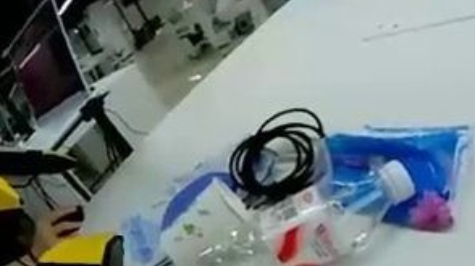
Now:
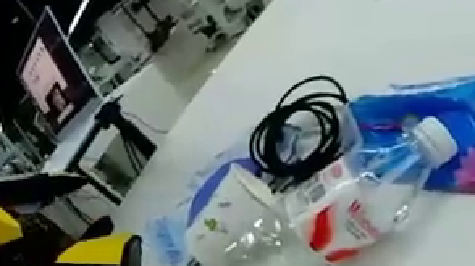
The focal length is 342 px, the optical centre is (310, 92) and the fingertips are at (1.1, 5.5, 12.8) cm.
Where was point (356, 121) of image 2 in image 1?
[329, 154]
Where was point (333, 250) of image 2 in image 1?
[297, 264]
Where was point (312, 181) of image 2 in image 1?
[286, 203]
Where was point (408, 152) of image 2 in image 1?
[372, 188]
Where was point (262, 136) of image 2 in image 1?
[242, 155]
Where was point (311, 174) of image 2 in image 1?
[284, 197]
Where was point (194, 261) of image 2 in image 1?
[167, 260]
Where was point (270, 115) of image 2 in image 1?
[251, 137]
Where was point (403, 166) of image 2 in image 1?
[366, 200]
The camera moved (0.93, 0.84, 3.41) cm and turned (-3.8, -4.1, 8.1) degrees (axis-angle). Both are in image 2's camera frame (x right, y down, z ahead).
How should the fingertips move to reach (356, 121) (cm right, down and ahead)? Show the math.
Same point in image 1: (329, 154)
Lens distortion: small
Corrected for the turn = (329, 154) rotated by (3.8, 4.1, -8.1) degrees = (360, 126)
Disparity in y = 126 - 121 = 5 px, too small to triangulate
Depth ≈ 28.6 cm
Right of the camera = (x - centre x) * depth / focal length = (356 - 310) * 28.6 / 342 = 3.8 cm
Down from the camera = (y - centre y) * depth / focal length = (121 - 92) * 28.6 / 342 = 2.4 cm
From the fingertips = (right, down, depth) - fingertips = (3.8, 2.4, 28.6) - (1.1, 5.5, 12.8) = (2.7, -3.1, 15.8) cm
Is that point where the fingertips would close? no
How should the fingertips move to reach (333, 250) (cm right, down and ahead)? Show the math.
Same point in image 1: (297, 264)
Lens distortion: too large to triangulate
Depth ≈ 19.7 cm
Right of the camera ≈ 1.4 cm
Down from the camera ≈ 9.9 cm
From the fingertips = (right, down, depth) - fingertips = (1.4, 9.9, 19.7) - (1.1, 5.5, 12.8) = (0.3, 4.4, 6.9) cm
Is that point where the fingertips would close? no
